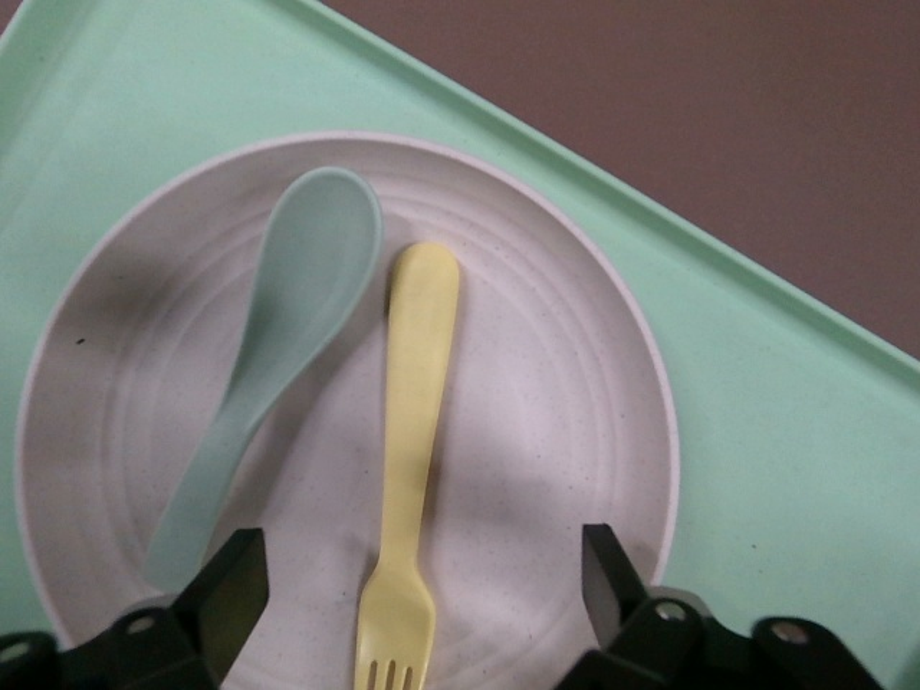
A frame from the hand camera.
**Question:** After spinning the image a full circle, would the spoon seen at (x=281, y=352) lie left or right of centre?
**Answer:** left

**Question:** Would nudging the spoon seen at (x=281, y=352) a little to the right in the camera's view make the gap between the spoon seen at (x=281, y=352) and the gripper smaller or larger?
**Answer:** smaller

